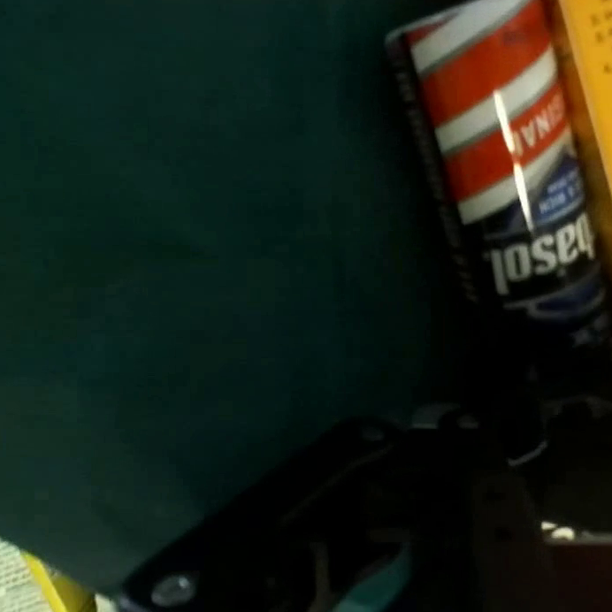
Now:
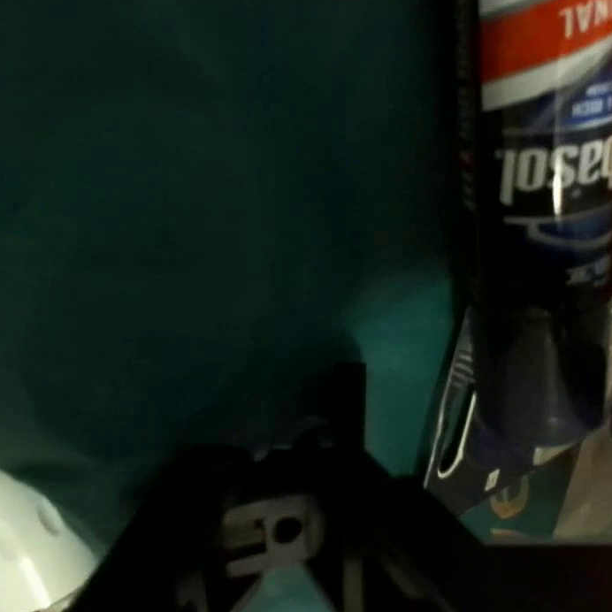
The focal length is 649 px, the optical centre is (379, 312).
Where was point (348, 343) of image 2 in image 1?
hidden
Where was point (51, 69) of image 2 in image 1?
[85, 261]
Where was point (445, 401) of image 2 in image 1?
hidden
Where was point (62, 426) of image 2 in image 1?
[143, 542]
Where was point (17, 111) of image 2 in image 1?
[65, 297]
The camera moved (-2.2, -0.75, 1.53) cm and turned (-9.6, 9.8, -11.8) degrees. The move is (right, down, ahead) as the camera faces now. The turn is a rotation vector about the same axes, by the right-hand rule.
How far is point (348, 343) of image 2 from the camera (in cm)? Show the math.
Match in image 1: hidden, so can't triangulate
Estimated depth ≈ 14.8 cm
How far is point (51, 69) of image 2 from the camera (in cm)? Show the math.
Match in image 1: (85, 261)
Lens distortion: small
Corrected for the turn = (85, 261) rotated by (9.6, -9.8, 11.8) degrees = (-44, 58)
Disparity in x = -44 − 51 = -95 px
Pixels from centre = -44 − 379 = -423 px
Depth = (focal length × move right − pixels from centre × move ahead) ÷ disparity = (649 × (-2.2) − (-423) × 1.53) ÷ (-95) = (-1427.8 − (-647.19)) ÷ (-95) = -780.61 ÷ (-95) = 8.2 cm
